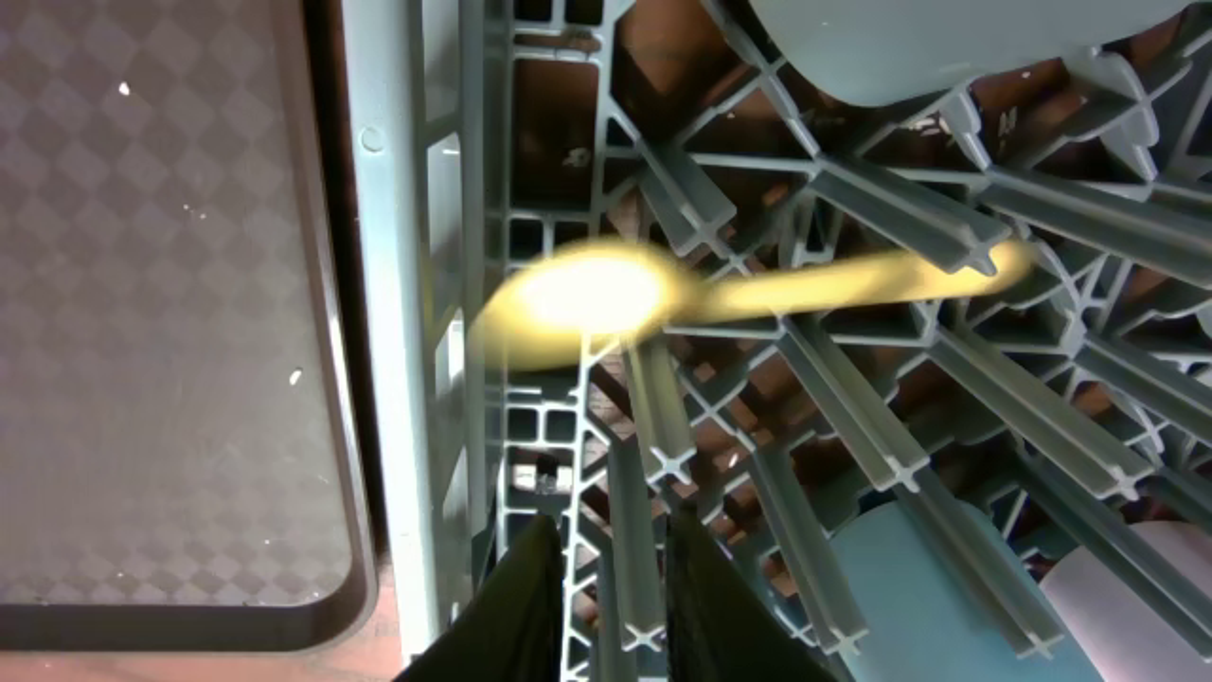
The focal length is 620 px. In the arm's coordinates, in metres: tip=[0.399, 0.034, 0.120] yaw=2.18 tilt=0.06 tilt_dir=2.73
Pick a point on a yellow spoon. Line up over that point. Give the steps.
Yellow spoon: pixel (612, 287)
Going straight down, the gripper lands at: (585, 346)
Offset right in the picture ≈ 0.007 m
Offset up in the picture ≈ 0.017 m
Picture right, in the arm's axes = (cos(yaw), sin(yaw)) = (cos(2.18), sin(2.18)) = (-0.572, 0.820)
Picture up, in the arm's axes = (-sin(yaw), cos(yaw)) = (-0.820, -0.572)
Move = offset right × picture right + offset up × picture up = 0.007 × (-0.572, 0.820) + 0.017 × (-0.820, -0.572) = (-0.018, -0.004) m
Target = tip + move = (0.399, 0.034) + (-0.018, -0.004) = (0.381, 0.030) m
Length of the move = √((-0.018)² + (-0.004)²) = 0.018 m
Already lined up (within 0.02 m)? 0.018 < 0.02, so yes
